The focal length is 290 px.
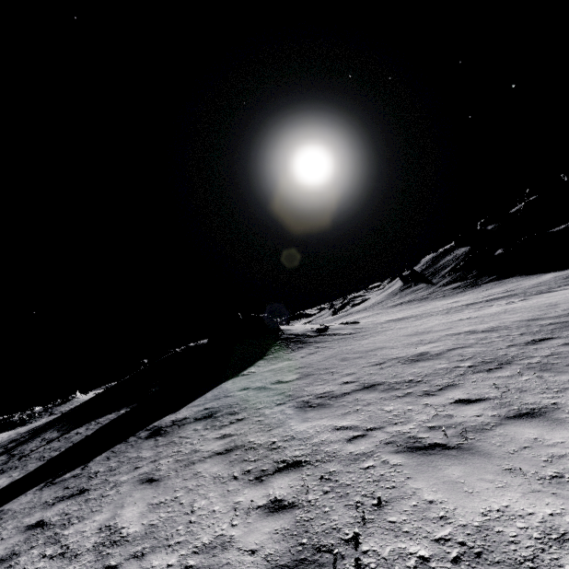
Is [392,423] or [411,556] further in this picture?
[392,423]

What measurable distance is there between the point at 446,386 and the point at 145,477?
7.27 metres

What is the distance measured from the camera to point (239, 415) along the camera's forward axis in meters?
9.38

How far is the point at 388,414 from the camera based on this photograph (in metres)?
6.19

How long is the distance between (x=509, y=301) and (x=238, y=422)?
20550 millimetres

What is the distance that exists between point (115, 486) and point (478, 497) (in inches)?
291

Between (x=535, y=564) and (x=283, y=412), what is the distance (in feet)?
21.0

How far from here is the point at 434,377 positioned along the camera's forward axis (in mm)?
7775

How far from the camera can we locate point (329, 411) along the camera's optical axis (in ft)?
24.2

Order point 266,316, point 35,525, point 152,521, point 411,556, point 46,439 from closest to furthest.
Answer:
point 411,556
point 152,521
point 35,525
point 46,439
point 266,316

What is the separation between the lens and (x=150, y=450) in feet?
28.9

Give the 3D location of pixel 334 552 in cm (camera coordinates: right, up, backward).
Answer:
(51, -275, -302)

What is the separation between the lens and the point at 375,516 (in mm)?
3403

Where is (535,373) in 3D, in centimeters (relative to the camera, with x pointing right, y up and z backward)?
(521, -187, -612)

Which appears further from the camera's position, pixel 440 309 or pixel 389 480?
pixel 440 309

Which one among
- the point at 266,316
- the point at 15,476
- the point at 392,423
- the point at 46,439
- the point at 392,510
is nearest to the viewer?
the point at 392,510

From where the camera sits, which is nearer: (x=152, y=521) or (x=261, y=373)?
(x=152, y=521)

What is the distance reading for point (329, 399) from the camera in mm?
8367

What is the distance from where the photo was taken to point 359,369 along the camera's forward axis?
10.9m

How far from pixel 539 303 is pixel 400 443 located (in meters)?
16.2

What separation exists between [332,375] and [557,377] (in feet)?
21.9

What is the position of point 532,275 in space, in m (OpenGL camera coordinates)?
(27.14, 0.83, -32.21)

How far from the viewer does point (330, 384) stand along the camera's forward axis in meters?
9.96
